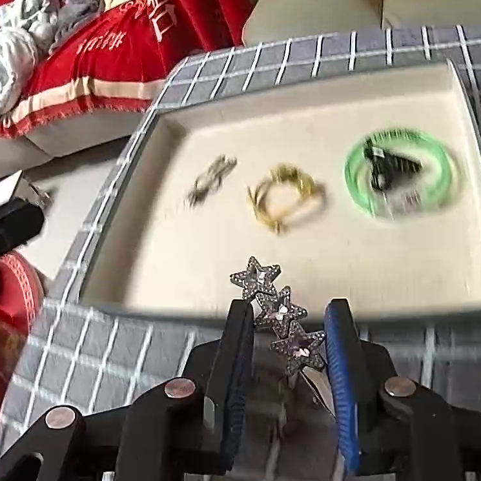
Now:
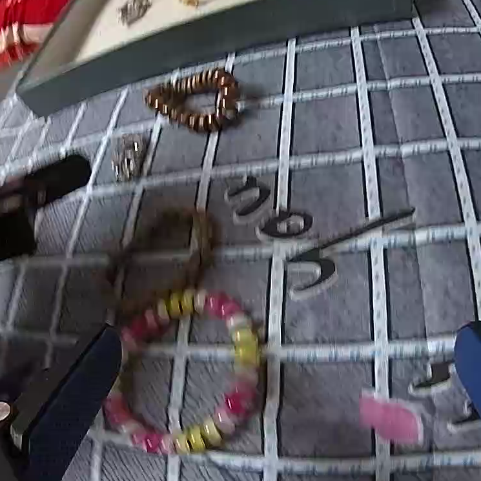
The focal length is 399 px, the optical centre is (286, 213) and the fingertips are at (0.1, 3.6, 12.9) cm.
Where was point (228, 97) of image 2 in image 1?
[292, 403]
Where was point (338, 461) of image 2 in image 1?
out of view
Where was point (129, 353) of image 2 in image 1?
out of view
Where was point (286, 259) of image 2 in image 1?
out of view
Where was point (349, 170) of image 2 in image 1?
out of view
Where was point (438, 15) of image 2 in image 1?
out of view
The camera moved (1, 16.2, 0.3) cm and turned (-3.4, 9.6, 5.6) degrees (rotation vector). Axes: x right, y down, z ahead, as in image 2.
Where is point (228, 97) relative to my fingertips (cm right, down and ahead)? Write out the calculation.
In image 1: (292, 403)
Lens distortion: too large to triangulate
Depth by eye ≈ 19.7 cm
Right of the camera ≈ -3.0 cm
Down from the camera ≈ -6.0 cm
From the fingertips = (right, down, depth) - fingertips = (-3.0, -6.0, 19.7) - (0.1, 3.6, 12.9) = (-3.1, -9.6, 6.8) cm
Would the fingertips close on that exact spot? no
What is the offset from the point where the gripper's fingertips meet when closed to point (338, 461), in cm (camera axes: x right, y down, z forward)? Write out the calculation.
In image 1: out of view, so can't triangulate
Depth by eye ≈ 11.6 cm
Right of the camera ≈ 1.8 cm
Down from the camera ≈ 8.4 cm
From the fingertips = (right, down, depth) - fingertips = (1.8, 8.4, 11.6) - (0.1, 3.6, 12.9) = (1.7, 4.8, -1.3) cm
Would the fingertips close on that exact spot? no
